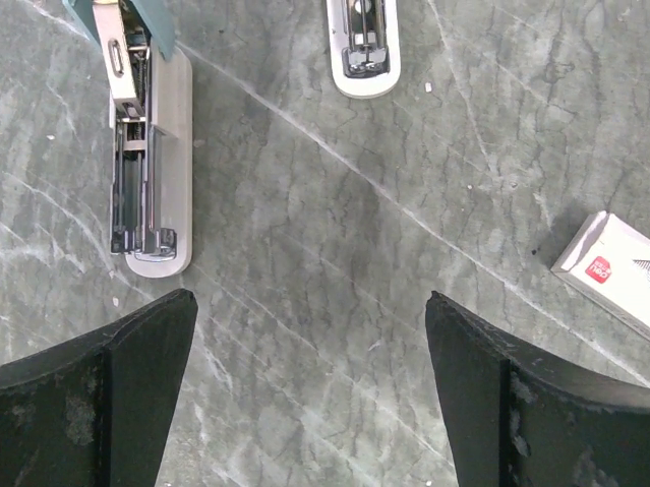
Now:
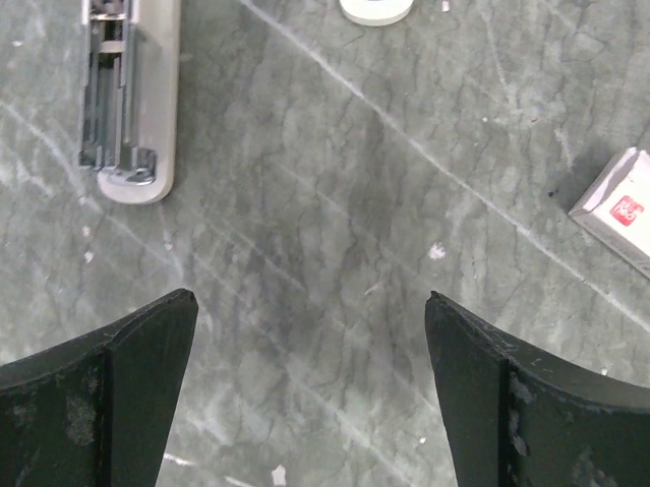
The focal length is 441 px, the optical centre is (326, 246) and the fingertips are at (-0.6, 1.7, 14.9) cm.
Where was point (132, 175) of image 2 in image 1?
[156, 252]
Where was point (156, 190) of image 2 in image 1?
[177, 265]
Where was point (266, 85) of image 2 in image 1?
[270, 165]
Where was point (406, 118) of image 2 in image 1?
[398, 189]
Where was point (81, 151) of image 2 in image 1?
[111, 234]
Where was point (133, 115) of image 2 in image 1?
[155, 201]
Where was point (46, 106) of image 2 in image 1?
[77, 191]
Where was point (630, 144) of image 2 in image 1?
[602, 204]
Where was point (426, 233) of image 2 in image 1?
[422, 292]
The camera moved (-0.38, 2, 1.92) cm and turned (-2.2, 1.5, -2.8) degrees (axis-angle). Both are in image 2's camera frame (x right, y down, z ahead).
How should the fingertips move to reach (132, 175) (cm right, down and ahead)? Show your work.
Match in image 1: (156, 252)
Lens distortion: small
Corrected for the turn = (156, 252) rotated by (2.2, -1.5, 2.8) degrees = (143, 226)
Shift in y = 226 - 175 = 51 px
Pixels from centre = 226 - 246 = -20 px
Depth = (focal length * move down - pixels from centre * move ahead) / shift = (441 * 2 - (-20) * 1.92) / 51 = (882 - (-38.4)) / 51 = 920.4 / 51 = 18.0 cm
Right of the camera = (x - centre x) * depth / focal length = (132 - 326) * 18.0 / 441 = -7.9 cm
Down from the camera = (y - centre y) * depth / focal length = (175 - 246) * 18.0 / 441 = -2.9 cm
From the fingertips = (right, down, depth) - fingertips = (-7.9, -2.9, 18.0) - (-0.6, 1.7, 14.9) = (-7.3, -4.6, 3.1) cm
Between the fingers? no
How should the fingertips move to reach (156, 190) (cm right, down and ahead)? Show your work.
Match in image 1: (177, 265)
Lens distortion: small
Corrected for the turn = (177, 265) rotated by (2.2, -1.5, 2.8) degrees = (164, 241)
Shift in y = 241 - 190 = 51 px
Pixels from centre = 241 - 246 = -5 px
Depth = (focal length * move down - pixels from centre * move ahead) / shift = (441 * 2 - (-5) * 1.92) / 51 = (882 - (-9.6)) / 51 = 891.6 / 51 = 17.5 cm
Right of the camera = (x - centre x) * depth / focal length = (156 - 326) * 17.5 / 441 = -6.7 cm
Down from the camera = (y - centre y) * depth / focal length = (190 - 246) * 17.5 / 441 = -2.2 cm
From the fingertips = (right, down, depth) - fingertips = (-6.7, -2.2, 17.5) - (-0.6, 1.7, 14.9) = (-6.1, -3.9, 2.6) cm
Between the fingers? no
